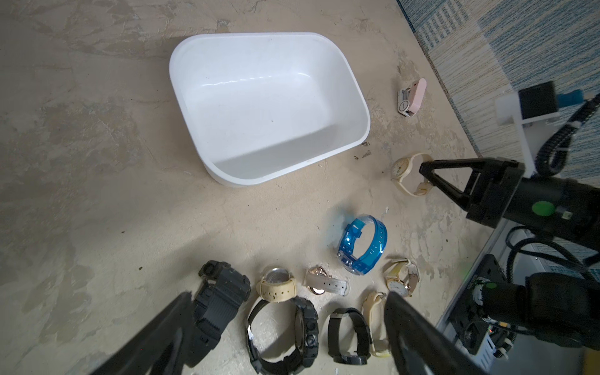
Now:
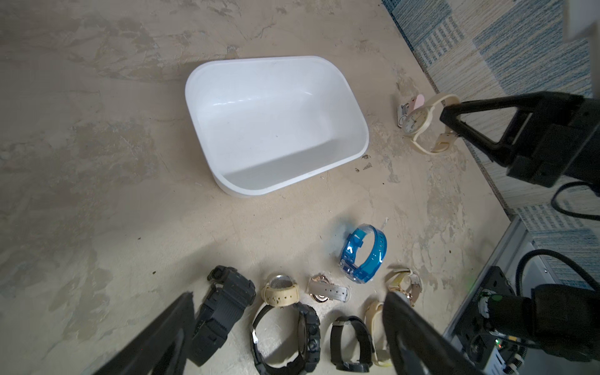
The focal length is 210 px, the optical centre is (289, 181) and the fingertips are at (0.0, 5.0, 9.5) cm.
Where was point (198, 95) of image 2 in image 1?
[184, 73]
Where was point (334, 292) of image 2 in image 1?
[333, 287]
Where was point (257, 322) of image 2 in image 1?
[252, 317]
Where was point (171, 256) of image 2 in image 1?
[159, 250]
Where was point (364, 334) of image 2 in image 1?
[362, 326]
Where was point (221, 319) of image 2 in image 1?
[214, 319]
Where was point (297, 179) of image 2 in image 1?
[294, 167]
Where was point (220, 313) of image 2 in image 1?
[212, 312]
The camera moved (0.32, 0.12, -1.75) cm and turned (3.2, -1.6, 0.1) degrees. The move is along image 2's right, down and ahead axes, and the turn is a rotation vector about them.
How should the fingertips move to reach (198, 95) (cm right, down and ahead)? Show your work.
In image 1: (184, 73)
Lens distortion: small
Without the rotation = (184, 73) rotated by (-3.2, 1.6, -0.1) degrees = (194, 89)
Disparity in y = 89 - 95 = -6 px, too small to triangulate
Depth ≈ 25.6 cm
Right of the camera ≈ -11.1 cm
Down from the camera ≈ -9.9 cm
Offset = (right, down, depth) - fingertips = (-11.1, -9.9, 25.6) - (0.0, 5.0, 9.5) = (-11.1, -14.9, 16.1) cm
Would closing now pinch that exact spot? no
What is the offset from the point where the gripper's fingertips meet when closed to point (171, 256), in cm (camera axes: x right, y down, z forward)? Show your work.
In image 1: (159, 250)
Lens distortion: small
Without the rotation = (159, 250) rotated by (-3.2, 1.6, -0.1) degrees = (165, 262)
Disparity in x = 165 - 171 = -6 px, too small to triangulate
Depth ≈ 23.4 cm
Right of the camera ≈ -13.1 cm
Down from the camera ≈ 7.8 cm
Offset = (right, down, depth) - fingertips = (-13.1, 7.8, 23.4) - (0.0, 5.0, 9.5) = (-13.1, 2.8, 13.9) cm
Would closing now pinch that exact spot? no
